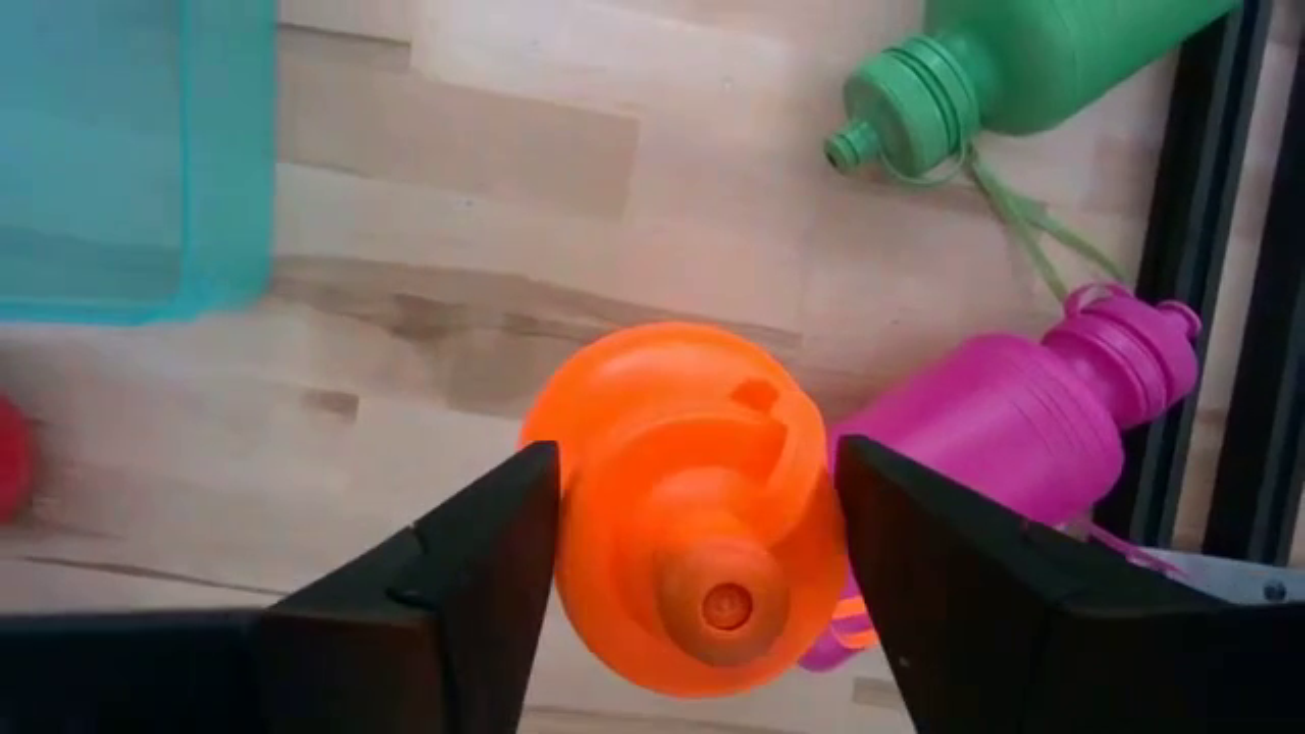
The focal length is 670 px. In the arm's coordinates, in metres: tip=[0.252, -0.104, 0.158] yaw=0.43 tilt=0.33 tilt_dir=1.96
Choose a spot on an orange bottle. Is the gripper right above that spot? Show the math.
Orange bottle: pixel (700, 547)
Going straight down, the gripper lands at: (712, 480)
Error right in the picture ≈ -0.003 m
Error up in the picture ≈ -0.005 m
Picture right, in the arm's axes = (cos(yaw), sin(yaw)) = (cos(0.43), sin(0.43)) = (0.909, 0.417)
Picture up, in the arm's axes = (-sin(yaw), cos(yaw)) = (-0.417, 0.909)
Move = error right * picture right + error up * picture up = -0.003 * (0.909, 0.417) + (-0.005) * (-0.417, 0.909) = (-0.001, -0.006) m
Goal = tip + move = (0.252, -0.104) + (-0.001, -0.006) = (0.251, -0.110) m
Distance to move = sqrt((-0.001)^2 + (-0.006)^2) = 0.006 m
Lined up (within 0.02 m)? 0.006 < 0.02, so yes
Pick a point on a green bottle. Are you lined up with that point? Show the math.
Green bottle: pixel (1012, 62)
Going straight down, the gripper lands at: (712, 480)
Error right in the picture ≈ 0.117 m
Error up in the picture ≈ 0.120 m
Picture right, in the arm's axes = (cos(yaw), sin(yaw)) = (cos(0.43), sin(0.43)) = (0.909, 0.417)
Picture up, in the arm's axes = (-sin(yaw), cos(yaw)) = (-0.417, 0.909)
Move = error right * picture right + error up * picture up = 0.117 * (0.909, 0.417) + 0.120 * (-0.417, 0.909) = (0.056, 0.158) m
Goal = tip + move = (0.252, -0.104) + (0.056, 0.158) = (0.308, 0.054) m
Distance to move = sqrt(0.056^2 + 0.158^2) = 0.168 m
Lined up (within 0.02 m)? 0.168 >= 0.02, so no
